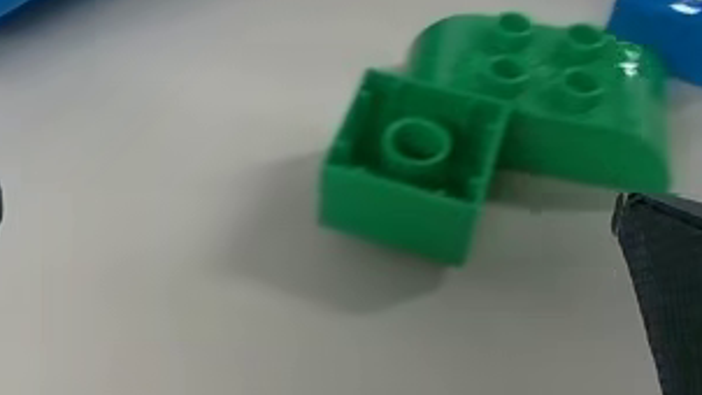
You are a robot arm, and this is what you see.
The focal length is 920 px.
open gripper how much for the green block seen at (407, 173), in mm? The green block seen at (407, 173) has a width of 32 millimeters.
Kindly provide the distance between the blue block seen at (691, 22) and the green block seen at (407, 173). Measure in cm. The blue block seen at (691, 22) and the green block seen at (407, 173) sit about 9.2 centimeters from each other.
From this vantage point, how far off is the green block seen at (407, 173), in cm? The estimated depth of the green block seen at (407, 173) from the camera is 18.2 centimeters.
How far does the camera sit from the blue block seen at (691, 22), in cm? The blue block seen at (691, 22) sits 22.0 centimeters from the camera.
